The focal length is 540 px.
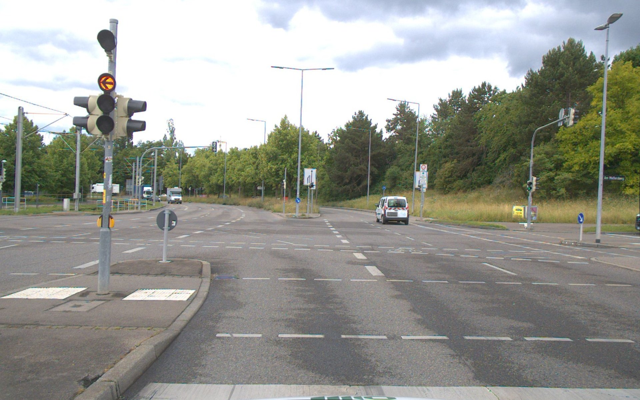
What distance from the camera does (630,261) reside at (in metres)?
13.9

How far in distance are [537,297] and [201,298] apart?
5273mm

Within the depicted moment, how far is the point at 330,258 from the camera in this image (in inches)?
534

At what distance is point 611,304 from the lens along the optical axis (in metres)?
8.24

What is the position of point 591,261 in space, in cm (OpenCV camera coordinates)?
(697, 162, 1408)

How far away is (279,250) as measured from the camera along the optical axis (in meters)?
15.5

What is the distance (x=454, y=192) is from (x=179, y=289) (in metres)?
64.3

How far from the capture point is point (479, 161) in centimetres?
7307

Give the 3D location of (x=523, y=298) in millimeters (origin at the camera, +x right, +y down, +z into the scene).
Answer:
(3098, 1523, 8426)

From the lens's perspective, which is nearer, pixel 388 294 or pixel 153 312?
pixel 153 312

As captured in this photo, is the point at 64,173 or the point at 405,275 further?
the point at 64,173

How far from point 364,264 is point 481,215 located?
29.8 m

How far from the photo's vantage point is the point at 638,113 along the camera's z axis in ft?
147

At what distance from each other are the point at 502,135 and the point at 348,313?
60.4 meters

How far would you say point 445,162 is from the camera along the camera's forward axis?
76.1 metres

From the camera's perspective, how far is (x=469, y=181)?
6879 centimetres

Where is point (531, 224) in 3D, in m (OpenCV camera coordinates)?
(13.65, 1.78, 35.63)

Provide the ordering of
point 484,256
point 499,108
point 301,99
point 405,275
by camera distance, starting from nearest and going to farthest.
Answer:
1. point 405,275
2. point 484,256
3. point 301,99
4. point 499,108

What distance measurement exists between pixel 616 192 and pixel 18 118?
6856 cm

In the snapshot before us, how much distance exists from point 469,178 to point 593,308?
6255 cm

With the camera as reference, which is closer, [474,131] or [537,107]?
[537,107]

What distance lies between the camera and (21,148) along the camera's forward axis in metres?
67.0

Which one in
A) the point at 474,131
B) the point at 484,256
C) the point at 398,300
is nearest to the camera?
the point at 398,300
